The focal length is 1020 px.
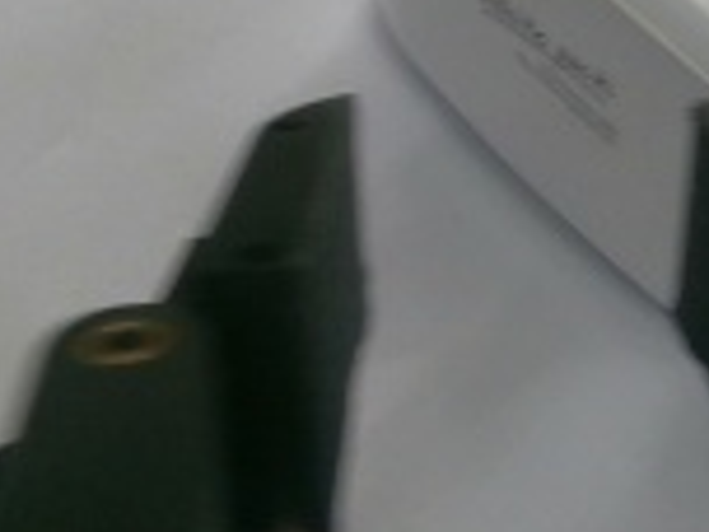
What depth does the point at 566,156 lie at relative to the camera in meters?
0.151

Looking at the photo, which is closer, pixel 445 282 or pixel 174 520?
pixel 174 520

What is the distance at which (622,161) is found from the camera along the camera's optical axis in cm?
14.0

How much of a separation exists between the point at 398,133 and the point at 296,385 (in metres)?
0.098

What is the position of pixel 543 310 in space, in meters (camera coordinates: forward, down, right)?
(0.162, 0.007, 0.031)

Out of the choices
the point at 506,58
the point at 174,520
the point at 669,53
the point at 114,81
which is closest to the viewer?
the point at 174,520

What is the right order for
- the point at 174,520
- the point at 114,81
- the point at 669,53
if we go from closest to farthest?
the point at 174,520
the point at 669,53
the point at 114,81

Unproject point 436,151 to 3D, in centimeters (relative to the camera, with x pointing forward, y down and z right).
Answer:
(17.3, -2.0, 1.4)

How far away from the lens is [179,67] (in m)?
0.177

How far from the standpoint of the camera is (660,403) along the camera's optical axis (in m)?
0.156

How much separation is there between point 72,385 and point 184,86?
0.358 feet

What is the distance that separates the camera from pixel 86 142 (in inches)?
6.62

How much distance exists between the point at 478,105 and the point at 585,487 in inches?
2.46

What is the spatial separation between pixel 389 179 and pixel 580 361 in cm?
4.4

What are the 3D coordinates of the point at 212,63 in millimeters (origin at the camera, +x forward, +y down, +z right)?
(177, -35, -24)

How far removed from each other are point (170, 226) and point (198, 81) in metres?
0.029

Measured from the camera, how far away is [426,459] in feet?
0.488

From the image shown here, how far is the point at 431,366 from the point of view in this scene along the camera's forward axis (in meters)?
0.155

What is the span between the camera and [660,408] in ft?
0.510

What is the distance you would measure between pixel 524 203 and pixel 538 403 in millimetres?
36

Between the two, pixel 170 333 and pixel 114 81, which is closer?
pixel 170 333

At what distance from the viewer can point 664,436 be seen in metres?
0.153
